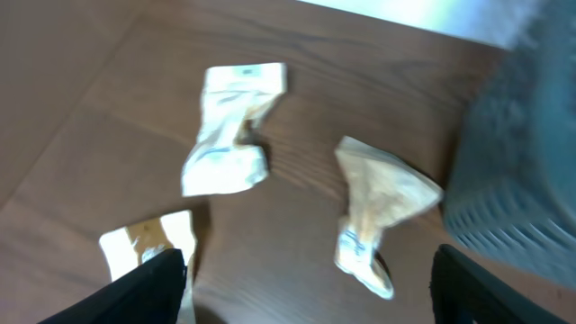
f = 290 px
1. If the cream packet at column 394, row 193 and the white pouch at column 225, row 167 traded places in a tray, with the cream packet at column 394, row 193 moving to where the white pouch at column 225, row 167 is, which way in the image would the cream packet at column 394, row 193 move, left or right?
left
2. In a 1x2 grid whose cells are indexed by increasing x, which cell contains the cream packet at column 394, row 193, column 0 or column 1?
column 1
